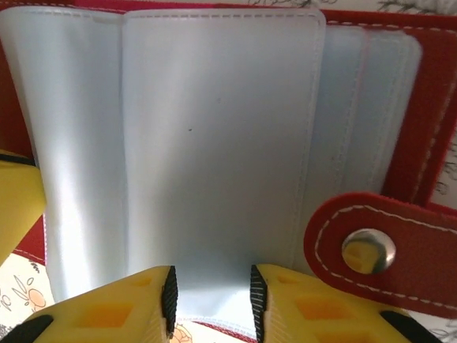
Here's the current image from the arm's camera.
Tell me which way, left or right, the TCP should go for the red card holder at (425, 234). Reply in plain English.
From the hand's current position, the red card holder at (425, 234) is to the right.
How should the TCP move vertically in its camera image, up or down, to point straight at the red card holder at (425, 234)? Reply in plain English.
Seen from the hand camera, aiming at the red card holder at (425, 234) calls for a shift up.
